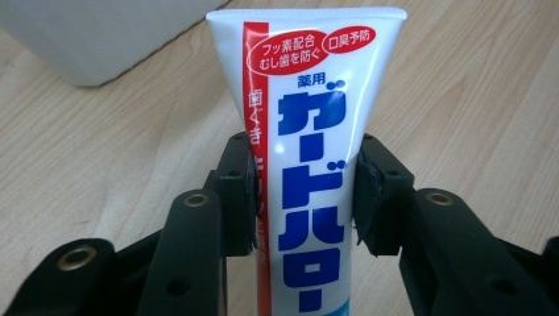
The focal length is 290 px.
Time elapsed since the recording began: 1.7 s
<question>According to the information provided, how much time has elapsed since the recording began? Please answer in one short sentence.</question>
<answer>The elapsed time is 1.7 seconds.</answer>
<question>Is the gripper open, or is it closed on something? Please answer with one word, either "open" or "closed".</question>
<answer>Closed</answer>
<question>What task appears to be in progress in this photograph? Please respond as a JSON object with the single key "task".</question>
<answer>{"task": "grasping a toothpaste tube"}</answer>
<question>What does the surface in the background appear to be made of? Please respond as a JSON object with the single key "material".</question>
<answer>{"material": "light wood or a wood-grain finish"}</answer>
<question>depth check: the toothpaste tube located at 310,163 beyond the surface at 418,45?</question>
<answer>no</answer>
